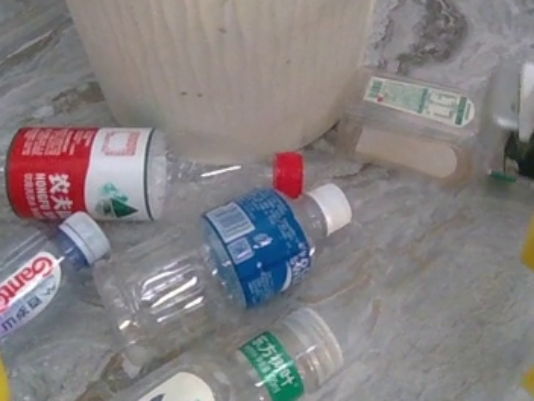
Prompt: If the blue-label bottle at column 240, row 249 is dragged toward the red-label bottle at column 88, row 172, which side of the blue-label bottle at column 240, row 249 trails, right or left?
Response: right

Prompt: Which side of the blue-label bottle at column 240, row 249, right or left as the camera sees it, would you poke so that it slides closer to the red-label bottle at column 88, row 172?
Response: right

